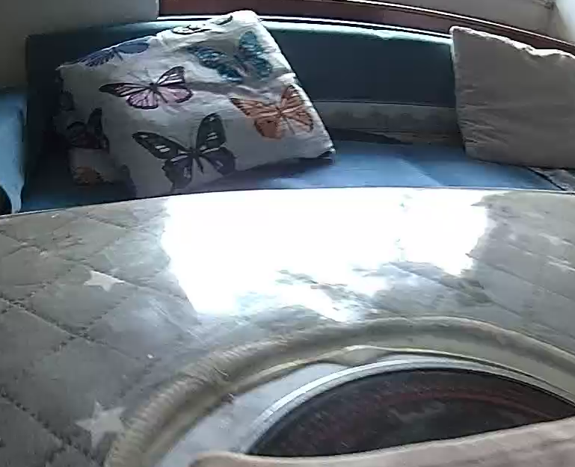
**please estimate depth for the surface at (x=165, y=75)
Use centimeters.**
140cm

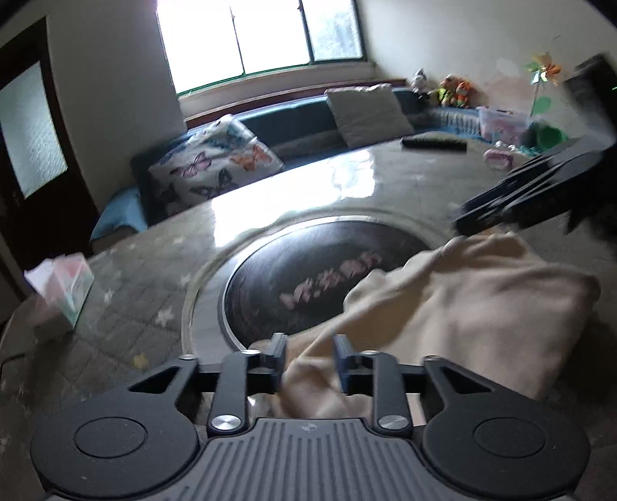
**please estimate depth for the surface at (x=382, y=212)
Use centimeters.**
38cm

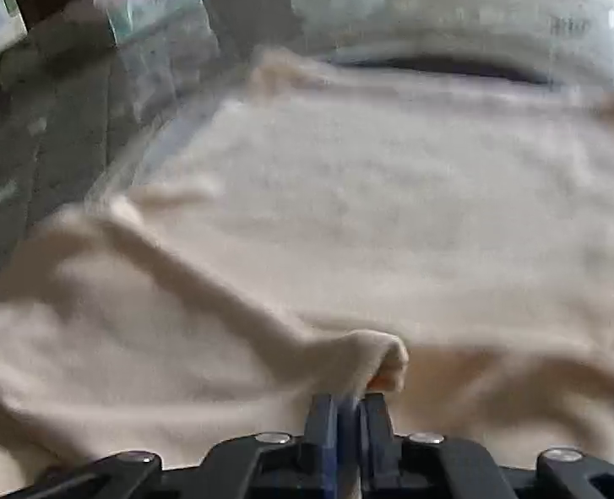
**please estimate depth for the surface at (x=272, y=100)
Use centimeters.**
40cm

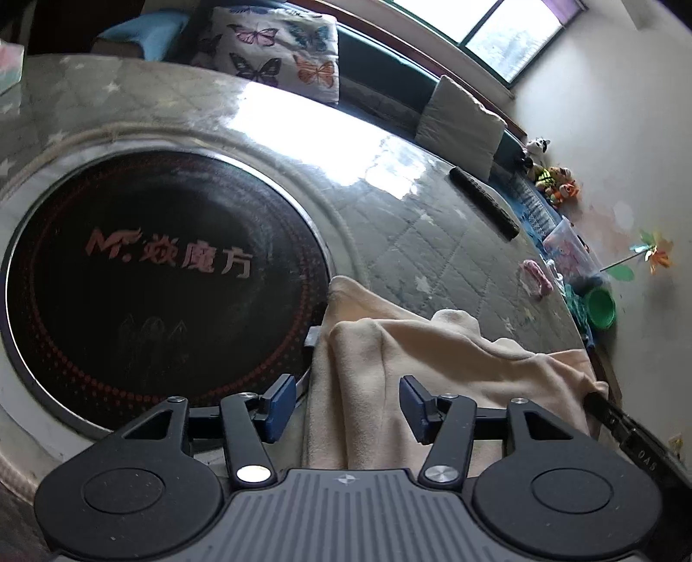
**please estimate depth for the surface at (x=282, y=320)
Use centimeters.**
20cm

